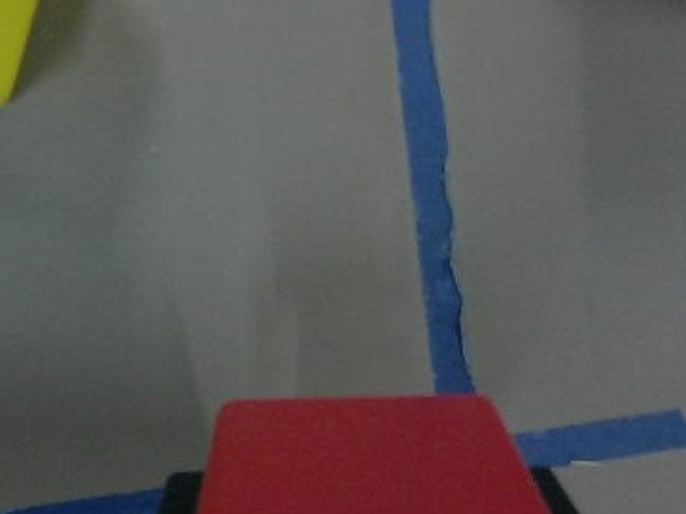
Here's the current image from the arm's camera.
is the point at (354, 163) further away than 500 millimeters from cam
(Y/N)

N

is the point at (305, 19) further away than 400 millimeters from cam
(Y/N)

N

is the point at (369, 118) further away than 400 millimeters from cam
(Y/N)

N

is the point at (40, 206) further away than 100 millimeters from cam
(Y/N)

Y

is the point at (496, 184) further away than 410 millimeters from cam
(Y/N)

N

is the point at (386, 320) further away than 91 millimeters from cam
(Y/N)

Y

